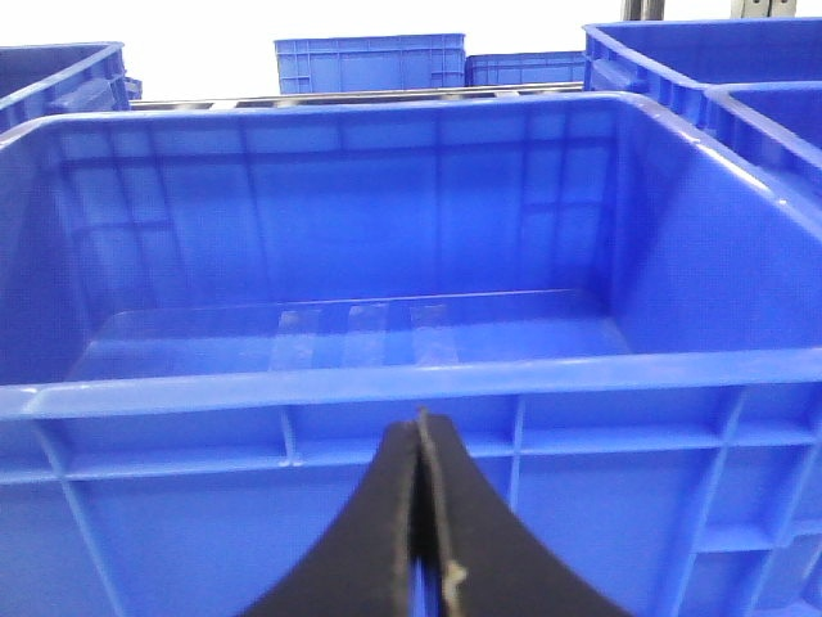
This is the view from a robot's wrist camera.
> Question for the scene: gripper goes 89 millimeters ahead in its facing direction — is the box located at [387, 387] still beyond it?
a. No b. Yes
a
